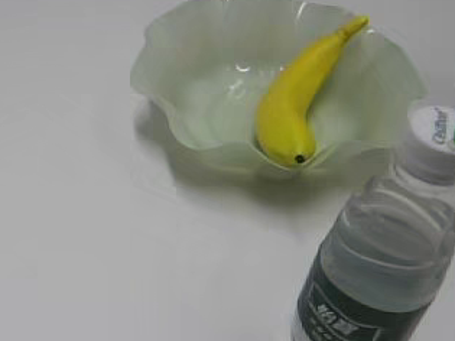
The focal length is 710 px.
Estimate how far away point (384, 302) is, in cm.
34.4
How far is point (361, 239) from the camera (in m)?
0.333
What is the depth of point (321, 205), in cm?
50.5
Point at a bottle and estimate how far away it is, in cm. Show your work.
Location: (380, 272)
Opposite edges: (338, 214), (445, 277)
Span in the image = √((445 - 338)² + (277 - 214)²) = 124 px
Real span ≈ 5.7 cm
Depth = focal length × real span / span in the image = 710 × 5.7 / 124 = 32.6 cm
